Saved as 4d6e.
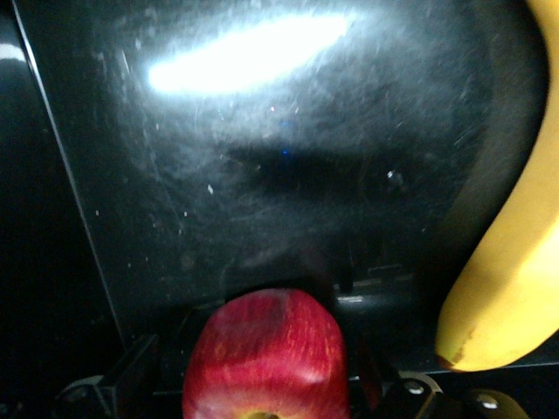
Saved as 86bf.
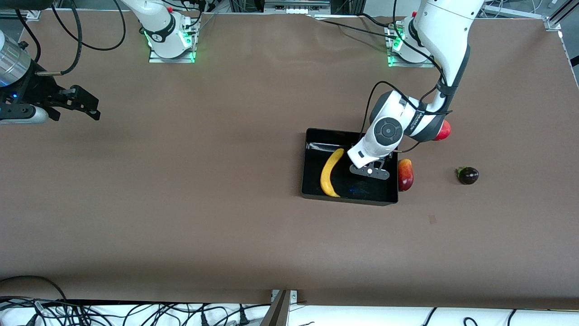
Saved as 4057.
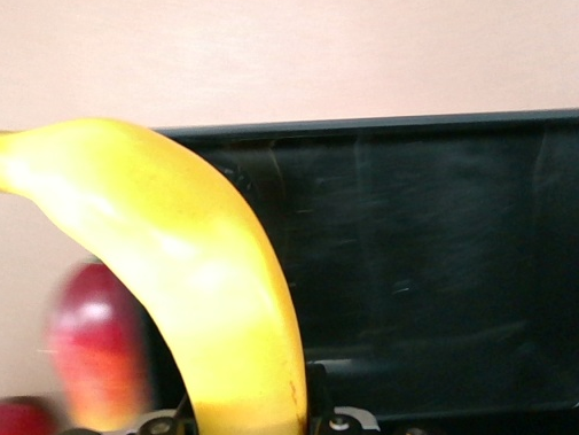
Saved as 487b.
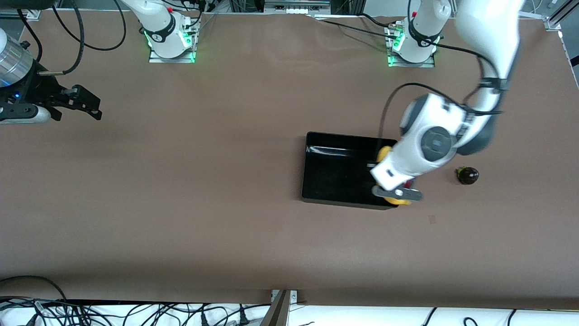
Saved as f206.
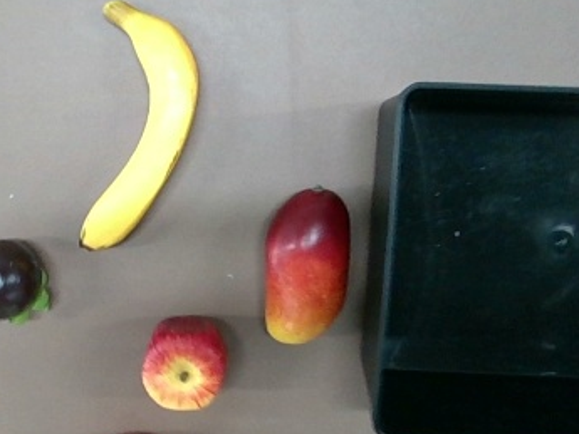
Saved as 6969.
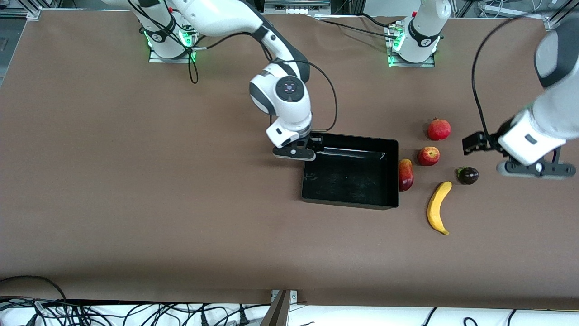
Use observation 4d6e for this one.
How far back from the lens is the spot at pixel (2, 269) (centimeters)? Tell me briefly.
Maybe 13.7 centimetres.
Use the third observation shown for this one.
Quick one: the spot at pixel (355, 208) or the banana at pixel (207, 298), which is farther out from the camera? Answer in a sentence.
The spot at pixel (355, 208) is further.
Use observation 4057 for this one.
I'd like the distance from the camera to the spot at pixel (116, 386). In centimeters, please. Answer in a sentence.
It's about 27.2 centimetres away.
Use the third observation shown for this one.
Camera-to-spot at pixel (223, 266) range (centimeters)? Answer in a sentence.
I'd say 10.0 centimetres.
